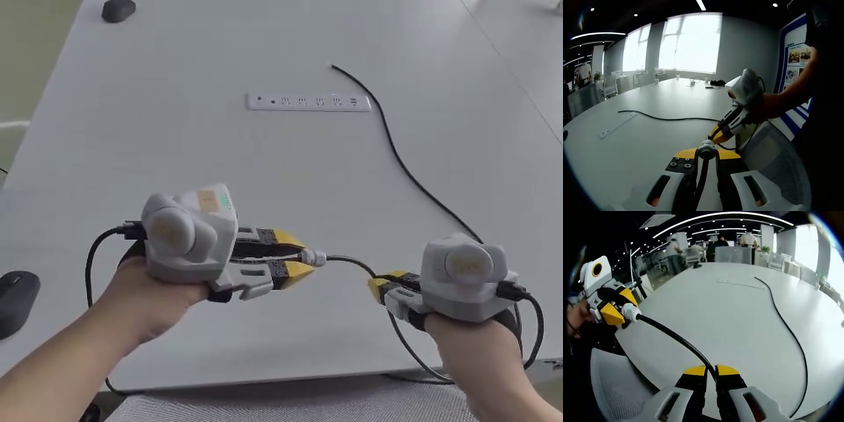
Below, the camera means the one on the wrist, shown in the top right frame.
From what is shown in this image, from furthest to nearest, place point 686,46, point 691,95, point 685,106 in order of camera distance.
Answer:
1. point 686,46
2. point 691,95
3. point 685,106

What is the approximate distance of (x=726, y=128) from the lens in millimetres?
230

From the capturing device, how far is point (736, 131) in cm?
21.1

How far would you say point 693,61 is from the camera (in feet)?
8.138

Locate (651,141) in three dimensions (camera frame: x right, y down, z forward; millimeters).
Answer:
(-212, 148, 332)

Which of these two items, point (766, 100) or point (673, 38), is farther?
point (673, 38)

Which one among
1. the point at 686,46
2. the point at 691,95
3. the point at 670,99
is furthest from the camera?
the point at 686,46

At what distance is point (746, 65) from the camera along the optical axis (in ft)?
6.701

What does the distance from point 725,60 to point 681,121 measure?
2.165 meters

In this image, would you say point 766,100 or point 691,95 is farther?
point 691,95

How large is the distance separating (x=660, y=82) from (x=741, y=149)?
1.535 m

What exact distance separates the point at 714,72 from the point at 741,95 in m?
2.400

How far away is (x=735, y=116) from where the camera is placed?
25.4 centimetres

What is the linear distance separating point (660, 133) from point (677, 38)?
9.769 ft

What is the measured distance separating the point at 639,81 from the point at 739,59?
7.140 feet

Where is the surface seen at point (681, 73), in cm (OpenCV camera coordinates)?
(-64.0, -93.4, 265.5)

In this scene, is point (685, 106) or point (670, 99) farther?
point (670, 99)

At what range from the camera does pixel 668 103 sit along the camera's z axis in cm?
71.0

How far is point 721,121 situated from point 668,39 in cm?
328.3

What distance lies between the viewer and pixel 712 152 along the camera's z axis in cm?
10.7

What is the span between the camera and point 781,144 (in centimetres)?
18.7

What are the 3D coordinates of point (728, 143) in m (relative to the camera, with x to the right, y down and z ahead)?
(0.109, 0.162, 0.383)

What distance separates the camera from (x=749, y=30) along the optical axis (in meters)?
1.667
